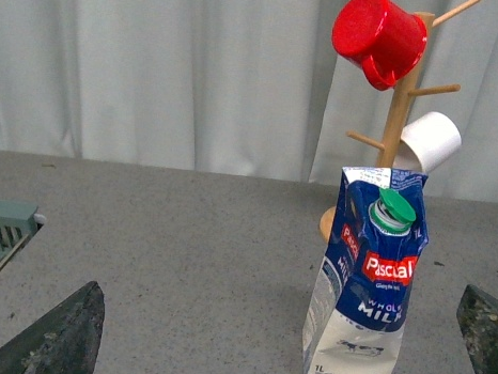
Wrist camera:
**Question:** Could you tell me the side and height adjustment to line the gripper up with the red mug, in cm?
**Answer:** The alignment correction needed for the red mug in the gripper frame is 12.6 cm right and 1.6 cm up.

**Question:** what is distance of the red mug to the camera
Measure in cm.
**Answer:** Relative to the camera, the red mug sits at a depth of 40.1 cm.

